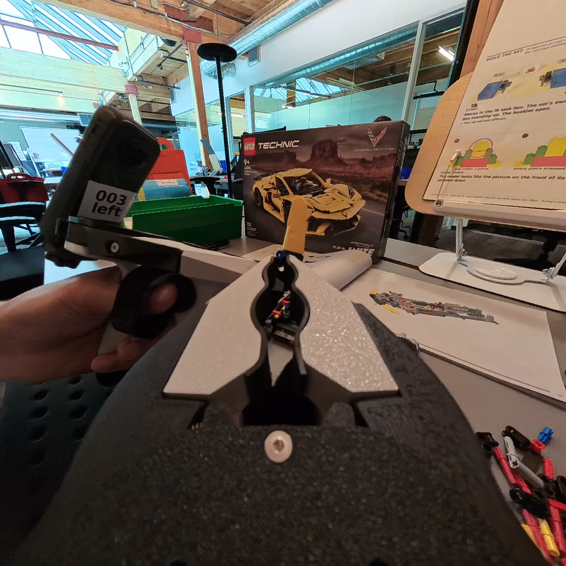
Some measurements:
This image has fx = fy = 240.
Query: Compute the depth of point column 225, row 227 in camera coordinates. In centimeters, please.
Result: 66.1
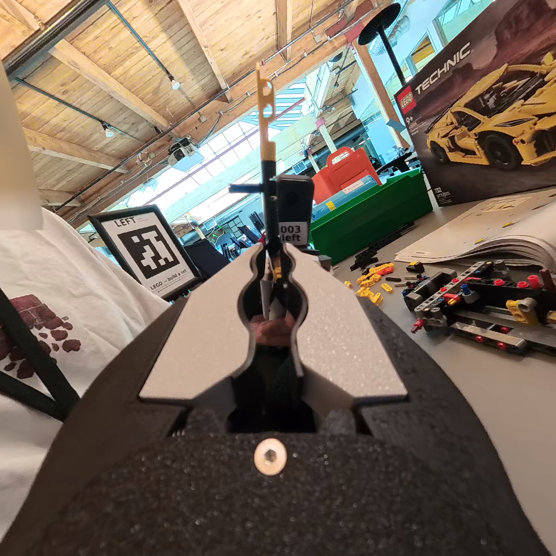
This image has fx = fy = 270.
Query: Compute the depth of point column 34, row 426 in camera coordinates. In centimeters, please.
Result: 20.2
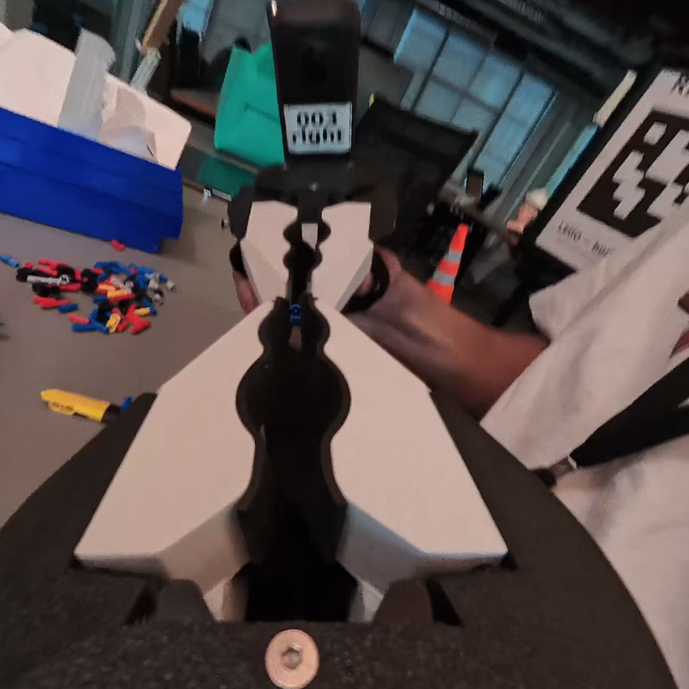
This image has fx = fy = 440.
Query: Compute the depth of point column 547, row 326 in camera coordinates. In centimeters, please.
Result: 43.0
